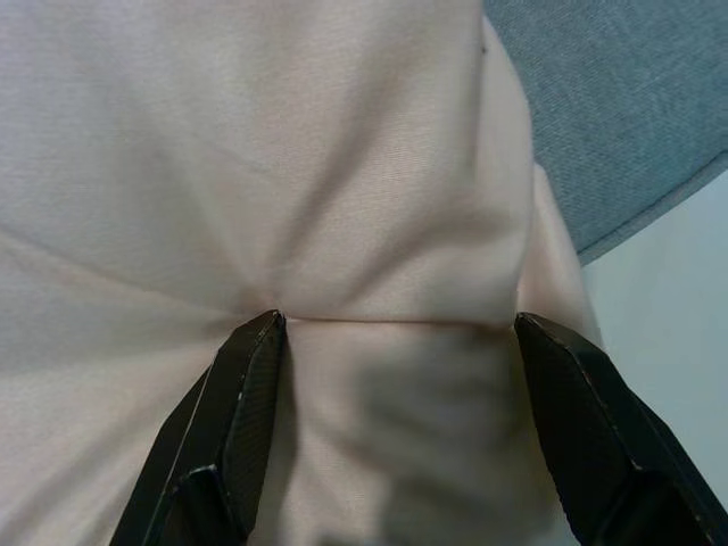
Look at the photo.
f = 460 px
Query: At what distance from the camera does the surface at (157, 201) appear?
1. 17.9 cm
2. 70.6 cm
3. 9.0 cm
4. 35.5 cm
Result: 3
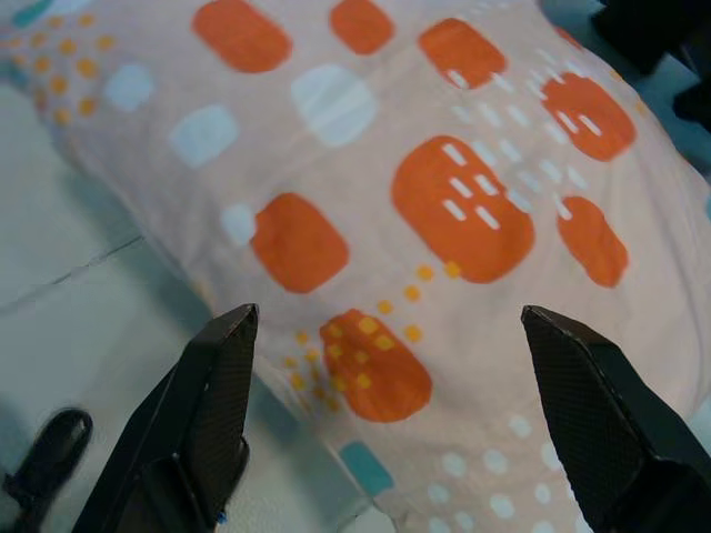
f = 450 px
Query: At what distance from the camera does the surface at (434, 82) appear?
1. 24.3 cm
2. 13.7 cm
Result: 1
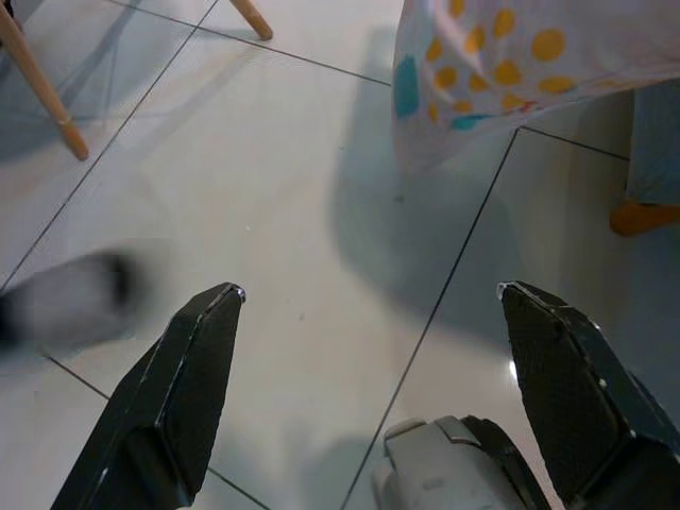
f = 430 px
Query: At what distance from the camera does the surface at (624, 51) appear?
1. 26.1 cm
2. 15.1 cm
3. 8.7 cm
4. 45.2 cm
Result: 1
